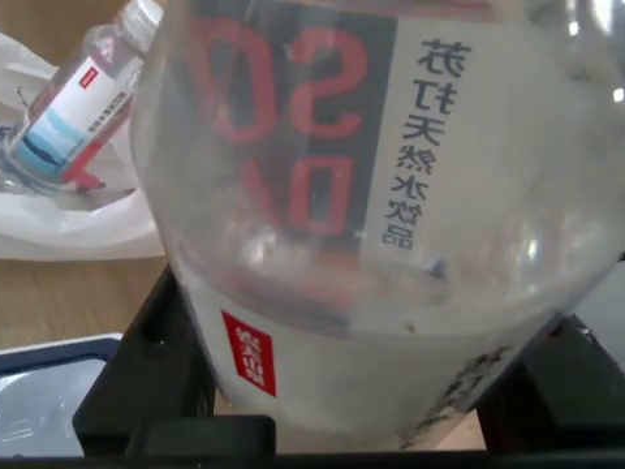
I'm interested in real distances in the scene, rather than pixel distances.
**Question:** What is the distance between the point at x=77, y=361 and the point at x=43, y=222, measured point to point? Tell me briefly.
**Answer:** Approximately 91 millimeters.

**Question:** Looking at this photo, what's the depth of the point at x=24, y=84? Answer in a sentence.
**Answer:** That's 381 millimeters.

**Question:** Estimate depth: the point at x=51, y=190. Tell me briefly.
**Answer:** Looks like 327 millimeters.

